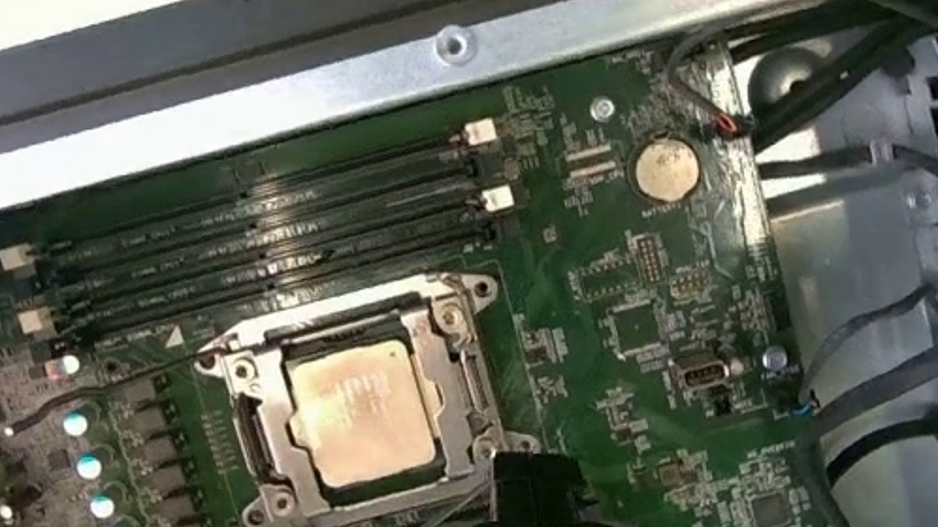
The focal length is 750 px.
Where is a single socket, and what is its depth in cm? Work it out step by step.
Position in the image: (452, 369)
Opposite edges: (239, 444), (483, 379)
Size in the image = sqrt((483 - 239)^2 + (444 - 379)^2) = 253 px
Real size: about 8.3 cm
Distance = focal length * real size / size in the image = 750 * 8.3 / 253 = 24.6 cm
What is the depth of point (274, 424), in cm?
24.4
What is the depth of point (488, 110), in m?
0.244
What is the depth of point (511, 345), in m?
0.250
